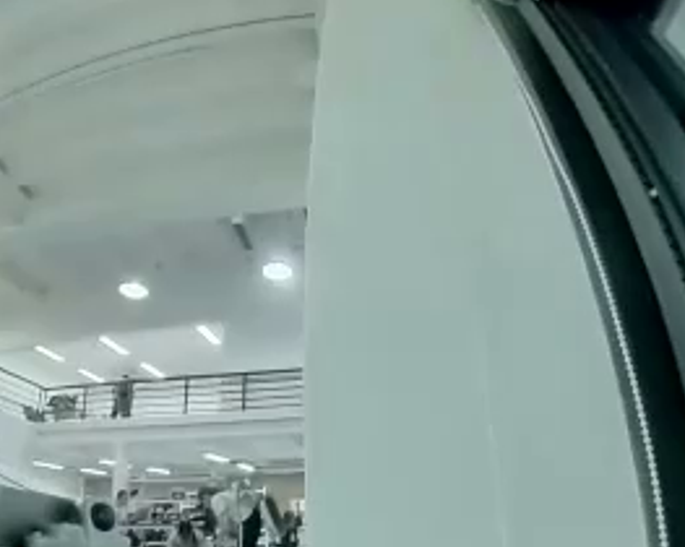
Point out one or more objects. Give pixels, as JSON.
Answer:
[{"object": "railing", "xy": [118, 392]}]

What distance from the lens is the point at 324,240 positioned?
0.348 meters

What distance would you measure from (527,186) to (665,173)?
0.412ft

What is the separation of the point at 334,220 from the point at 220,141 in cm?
169.8

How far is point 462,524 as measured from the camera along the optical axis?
20.9cm

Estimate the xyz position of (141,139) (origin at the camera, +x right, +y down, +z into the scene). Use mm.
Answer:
(-916, -641, 1835)

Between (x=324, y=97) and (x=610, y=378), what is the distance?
0.413 m

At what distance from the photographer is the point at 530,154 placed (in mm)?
384

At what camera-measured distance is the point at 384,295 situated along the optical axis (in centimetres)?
31.2

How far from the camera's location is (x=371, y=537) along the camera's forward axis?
21.3cm

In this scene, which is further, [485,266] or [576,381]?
[485,266]

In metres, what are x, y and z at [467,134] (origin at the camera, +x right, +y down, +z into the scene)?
(0.124, -0.150, 0.407)

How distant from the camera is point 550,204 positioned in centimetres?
34.7

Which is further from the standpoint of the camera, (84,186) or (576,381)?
(84,186)

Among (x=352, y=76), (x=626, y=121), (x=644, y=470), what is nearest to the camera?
(x=644, y=470)

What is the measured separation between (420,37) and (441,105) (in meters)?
0.162

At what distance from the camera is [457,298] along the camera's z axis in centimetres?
30.3

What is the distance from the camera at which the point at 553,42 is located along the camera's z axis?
42.0cm
